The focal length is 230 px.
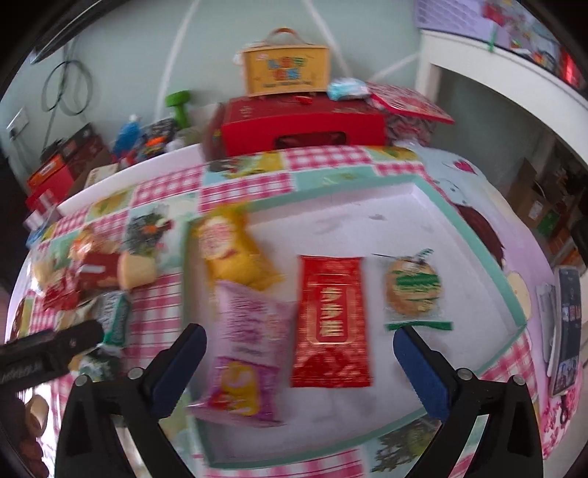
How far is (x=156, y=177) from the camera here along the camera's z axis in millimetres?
312

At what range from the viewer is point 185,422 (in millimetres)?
134

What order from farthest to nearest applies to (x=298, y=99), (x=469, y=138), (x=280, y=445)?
1. (x=469, y=138)
2. (x=298, y=99)
3. (x=280, y=445)

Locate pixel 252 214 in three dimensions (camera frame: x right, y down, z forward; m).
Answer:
(-0.050, -0.049, 0.241)

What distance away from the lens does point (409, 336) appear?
9.1cm

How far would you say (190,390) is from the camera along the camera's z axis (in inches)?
5.08

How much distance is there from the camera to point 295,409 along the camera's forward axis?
143 mm

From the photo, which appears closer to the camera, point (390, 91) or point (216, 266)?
point (216, 266)

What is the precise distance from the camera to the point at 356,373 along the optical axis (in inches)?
5.91

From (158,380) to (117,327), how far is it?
0.542 feet

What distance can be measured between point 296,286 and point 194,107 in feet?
2.035

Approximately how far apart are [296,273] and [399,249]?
0.111 m

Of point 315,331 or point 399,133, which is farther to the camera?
point 399,133

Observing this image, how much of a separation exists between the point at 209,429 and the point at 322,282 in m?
0.154

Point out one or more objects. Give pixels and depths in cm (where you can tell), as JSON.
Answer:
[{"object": "red gift box", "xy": [301, 124], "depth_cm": 38.2}, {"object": "red packet", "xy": [330, 320], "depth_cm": 17.1}, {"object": "pink bag", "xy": [246, 353], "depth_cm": 13.2}, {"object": "round cracker packet", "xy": [413, 287], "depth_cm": 17.1}, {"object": "yellow bag", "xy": [235, 253], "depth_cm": 17.3}, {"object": "phone", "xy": [567, 327]}]

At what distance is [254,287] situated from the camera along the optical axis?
6.86 inches

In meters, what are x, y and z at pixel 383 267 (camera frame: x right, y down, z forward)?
(0.084, 0.008, 0.211)

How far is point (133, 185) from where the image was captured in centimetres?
30.4
